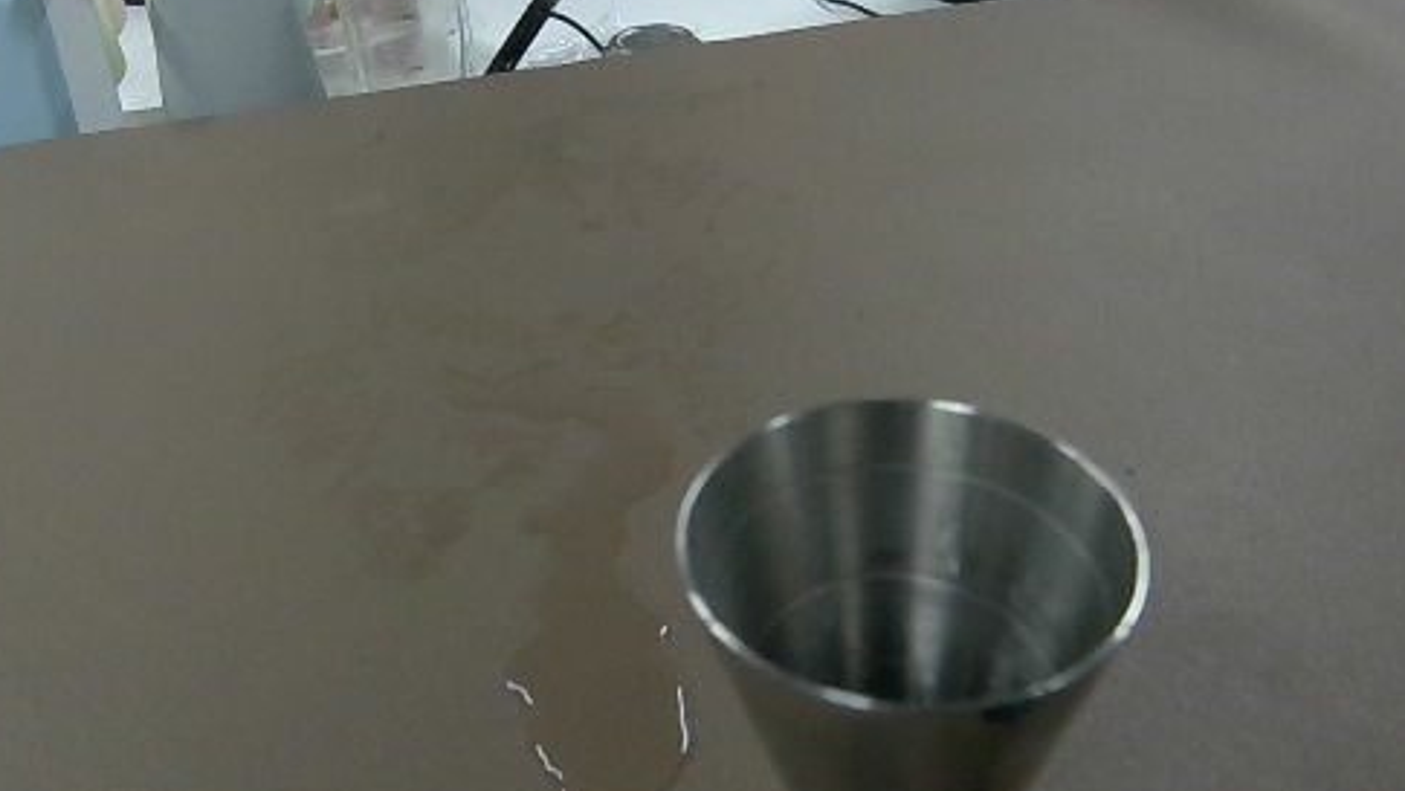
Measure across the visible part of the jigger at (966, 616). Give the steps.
Actual size ≈ 5.6 cm
Edges: (753, 724), (1141, 528)
Size in the image = sqrt((1141 - 753)^2 + (724 - 528)^2) = 435 px
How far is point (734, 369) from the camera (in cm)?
36.8
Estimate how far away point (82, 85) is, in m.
0.578
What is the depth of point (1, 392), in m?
0.389
